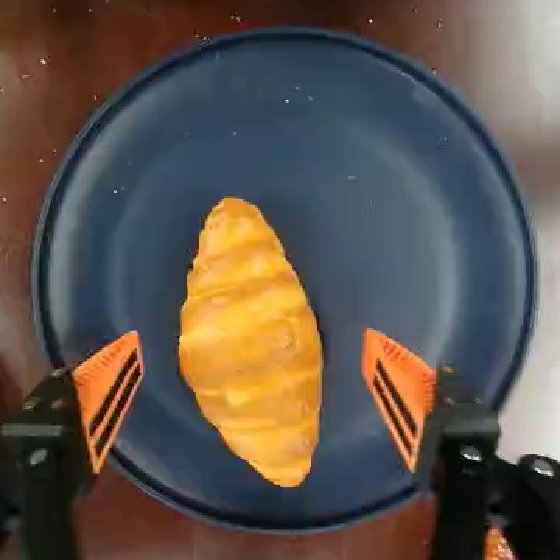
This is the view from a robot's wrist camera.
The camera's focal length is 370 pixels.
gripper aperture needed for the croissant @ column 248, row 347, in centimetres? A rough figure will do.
7 cm
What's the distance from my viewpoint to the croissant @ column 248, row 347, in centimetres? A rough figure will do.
16 cm
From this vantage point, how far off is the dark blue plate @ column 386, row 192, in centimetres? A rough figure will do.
20 cm
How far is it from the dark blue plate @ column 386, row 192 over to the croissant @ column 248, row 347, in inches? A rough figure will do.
4 in
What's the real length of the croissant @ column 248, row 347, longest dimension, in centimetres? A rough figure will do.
12 cm
